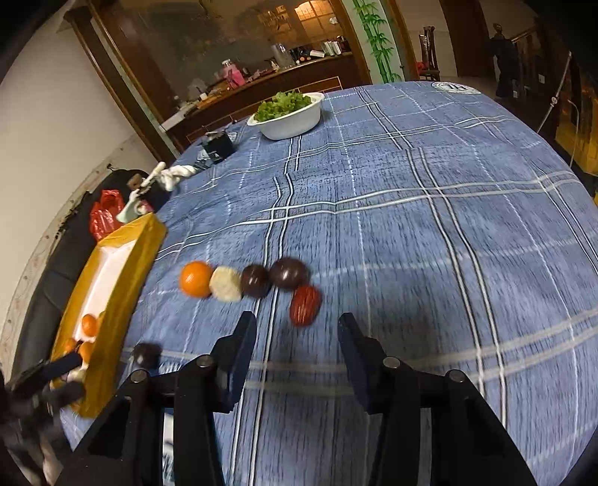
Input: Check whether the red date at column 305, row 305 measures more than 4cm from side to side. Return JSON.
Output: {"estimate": false}
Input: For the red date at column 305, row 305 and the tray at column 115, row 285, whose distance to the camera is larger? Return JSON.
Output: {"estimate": "tray"}
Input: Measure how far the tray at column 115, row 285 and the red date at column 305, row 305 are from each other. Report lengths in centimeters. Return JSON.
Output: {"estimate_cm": 24.2}
